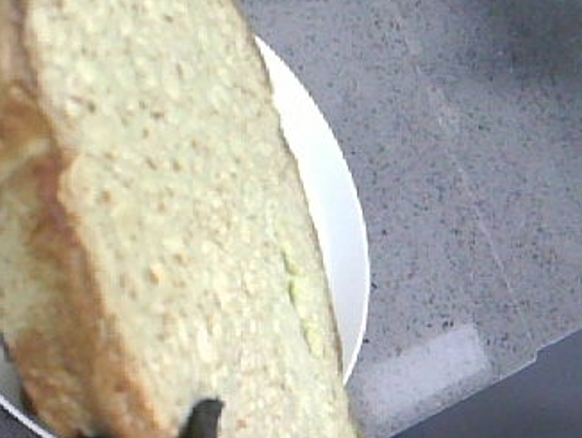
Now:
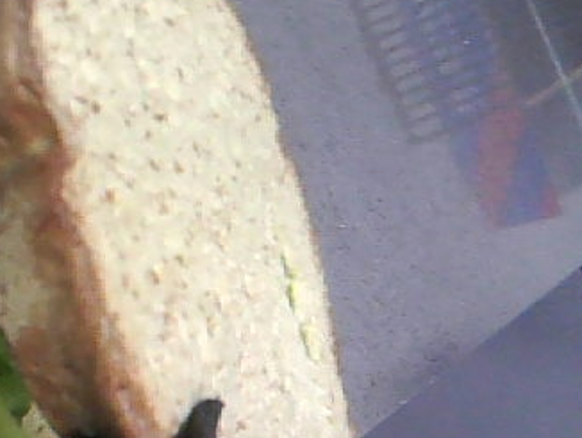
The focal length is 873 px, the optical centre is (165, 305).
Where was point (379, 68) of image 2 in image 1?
out of view
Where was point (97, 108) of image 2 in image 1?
moved
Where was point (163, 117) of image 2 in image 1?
moved
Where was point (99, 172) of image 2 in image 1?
moved
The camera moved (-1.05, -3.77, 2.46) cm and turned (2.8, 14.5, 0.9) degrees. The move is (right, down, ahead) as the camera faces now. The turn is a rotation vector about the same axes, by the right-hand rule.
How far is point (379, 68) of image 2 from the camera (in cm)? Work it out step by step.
Match in image 1: out of view, so can't triangulate
Depth ≈ 62.1 cm
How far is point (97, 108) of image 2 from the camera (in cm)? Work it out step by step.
Match in image 1: it moved, so can't triangulate
Depth ≈ 12.0 cm
